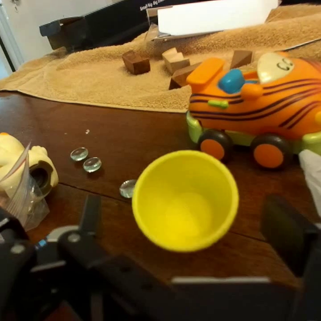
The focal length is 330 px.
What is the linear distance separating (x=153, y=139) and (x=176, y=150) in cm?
3.8

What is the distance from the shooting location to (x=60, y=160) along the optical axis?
0.343m

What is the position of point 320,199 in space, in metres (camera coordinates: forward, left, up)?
(0.194, -0.088, -0.022)

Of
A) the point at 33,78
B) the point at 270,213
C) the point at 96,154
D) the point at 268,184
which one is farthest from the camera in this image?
the point at 33,78

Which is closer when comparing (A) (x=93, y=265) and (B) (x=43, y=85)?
(A) (x=93, y=265)

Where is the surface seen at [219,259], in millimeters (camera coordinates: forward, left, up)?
(194, -33, -58)

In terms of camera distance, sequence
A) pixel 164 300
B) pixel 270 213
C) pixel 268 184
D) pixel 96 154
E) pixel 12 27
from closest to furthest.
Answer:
1. pixel 164 300
2. pixel 270 213
3. pixel 268 184
4. pixel 96 154
5. pixel 12 27

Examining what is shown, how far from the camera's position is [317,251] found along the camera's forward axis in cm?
10.6

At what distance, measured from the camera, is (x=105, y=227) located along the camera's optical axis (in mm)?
238

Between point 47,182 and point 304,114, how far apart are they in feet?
0.657

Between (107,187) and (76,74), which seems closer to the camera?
(107,187)

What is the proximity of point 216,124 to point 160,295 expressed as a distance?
0.705 ft

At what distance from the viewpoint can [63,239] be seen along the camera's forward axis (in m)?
0.112

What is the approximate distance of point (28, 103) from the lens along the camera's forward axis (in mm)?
538

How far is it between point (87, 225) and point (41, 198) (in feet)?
0.478

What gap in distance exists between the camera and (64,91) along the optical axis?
51.3 centimetres

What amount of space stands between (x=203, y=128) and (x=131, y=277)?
0.712 ft

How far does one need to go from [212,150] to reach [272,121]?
0.052 meters

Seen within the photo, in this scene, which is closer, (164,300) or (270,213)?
(164,300)

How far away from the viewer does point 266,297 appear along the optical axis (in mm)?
93

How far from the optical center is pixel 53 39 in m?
0.717

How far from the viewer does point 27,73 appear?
0.696 metres

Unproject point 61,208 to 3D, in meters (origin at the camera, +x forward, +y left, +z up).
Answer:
(0.269, 0.083, -0.041)
